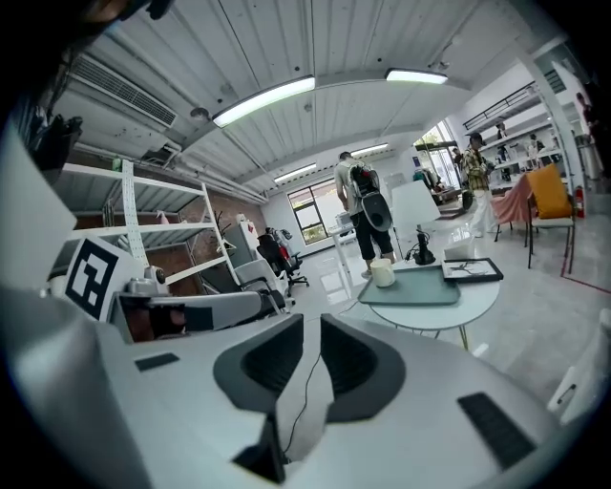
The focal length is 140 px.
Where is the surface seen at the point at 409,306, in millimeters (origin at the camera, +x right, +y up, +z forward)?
(308, -196, 370)

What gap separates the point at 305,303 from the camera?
2001mm

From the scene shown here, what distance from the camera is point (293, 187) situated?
4.84m

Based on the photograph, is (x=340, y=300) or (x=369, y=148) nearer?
(x=340, y=300)

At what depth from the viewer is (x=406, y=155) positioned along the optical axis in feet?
14.25

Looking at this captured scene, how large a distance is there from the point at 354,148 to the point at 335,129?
137.9 centimetres

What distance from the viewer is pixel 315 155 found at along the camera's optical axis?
11.053ft

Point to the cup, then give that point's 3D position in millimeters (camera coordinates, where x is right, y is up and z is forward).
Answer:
(383, 274), at (278, -120, 498)

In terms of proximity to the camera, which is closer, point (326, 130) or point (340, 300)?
point (340, 300)

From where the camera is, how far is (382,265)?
506mm

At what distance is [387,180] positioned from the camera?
4544 mm

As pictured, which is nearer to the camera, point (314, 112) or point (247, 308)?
point (247, 308)

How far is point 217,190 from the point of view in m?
2.88

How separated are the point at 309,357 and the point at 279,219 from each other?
4.49m

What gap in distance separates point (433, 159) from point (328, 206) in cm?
479.4

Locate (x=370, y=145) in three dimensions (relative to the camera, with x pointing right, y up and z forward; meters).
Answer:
(1.900, 2.978, 3.734)

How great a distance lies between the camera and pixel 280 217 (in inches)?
196.51

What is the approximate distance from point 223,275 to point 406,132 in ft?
17.18
